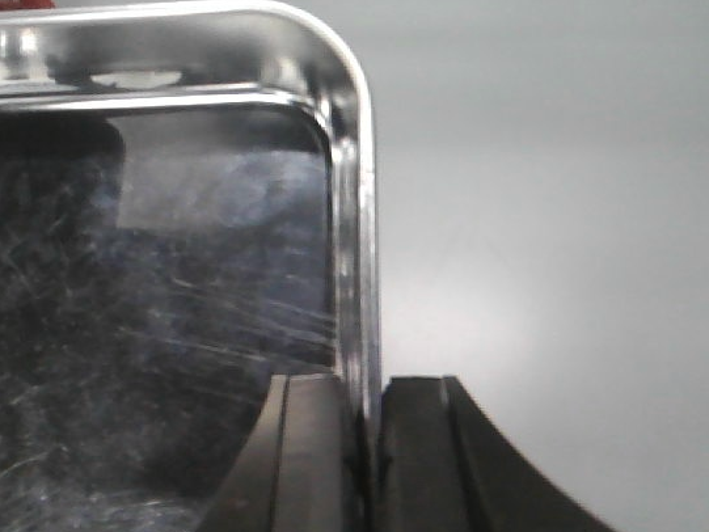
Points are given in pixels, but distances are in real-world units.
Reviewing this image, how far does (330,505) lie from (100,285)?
0.307 feet

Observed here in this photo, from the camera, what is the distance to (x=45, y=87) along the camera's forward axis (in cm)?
17.1

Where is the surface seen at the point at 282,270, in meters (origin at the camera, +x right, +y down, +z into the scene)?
(-0.017, 0.001, 0.155)

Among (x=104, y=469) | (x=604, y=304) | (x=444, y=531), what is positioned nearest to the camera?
(x=444, y=531)

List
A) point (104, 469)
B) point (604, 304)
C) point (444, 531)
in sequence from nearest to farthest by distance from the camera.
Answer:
point (444, 531), point (104, 469), point (604, 304)

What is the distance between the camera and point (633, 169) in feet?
4.06

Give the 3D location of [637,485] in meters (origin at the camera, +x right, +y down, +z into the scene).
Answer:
(0.458, 0.355, 1.060)

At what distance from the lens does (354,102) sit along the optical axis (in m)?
0.17

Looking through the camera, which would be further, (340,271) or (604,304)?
(604,304)

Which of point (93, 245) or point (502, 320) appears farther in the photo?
point (502, 320)

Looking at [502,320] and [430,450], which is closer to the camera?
[430,450]

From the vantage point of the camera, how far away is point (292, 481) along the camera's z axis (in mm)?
91

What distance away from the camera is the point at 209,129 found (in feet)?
0.54

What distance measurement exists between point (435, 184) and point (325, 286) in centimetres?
114.6

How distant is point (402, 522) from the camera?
0.278 feet

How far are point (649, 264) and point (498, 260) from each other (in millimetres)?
265

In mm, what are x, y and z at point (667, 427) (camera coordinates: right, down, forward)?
(518, 268, 1081)

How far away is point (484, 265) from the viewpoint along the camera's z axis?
3.980ft

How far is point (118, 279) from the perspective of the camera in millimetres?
156

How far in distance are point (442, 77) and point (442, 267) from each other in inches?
16.22

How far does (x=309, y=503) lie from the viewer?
8.7 cm

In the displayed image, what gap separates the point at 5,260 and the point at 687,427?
3.781 feet

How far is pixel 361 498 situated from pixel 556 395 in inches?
42.71
